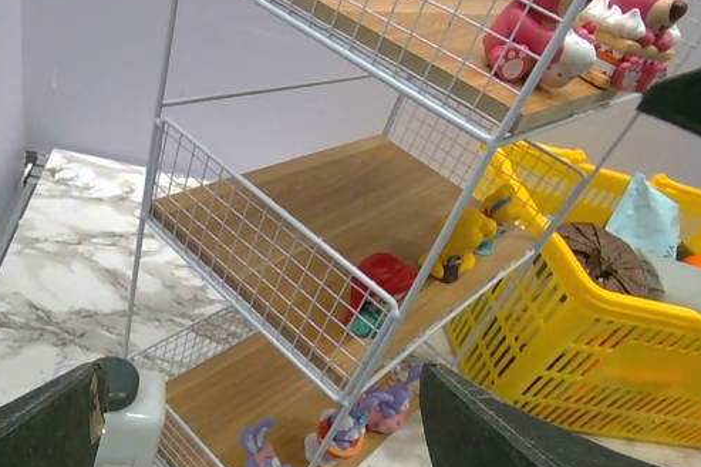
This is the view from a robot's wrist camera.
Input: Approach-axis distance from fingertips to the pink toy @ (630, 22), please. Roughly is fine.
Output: 19cm
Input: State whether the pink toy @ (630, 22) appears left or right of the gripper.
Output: right
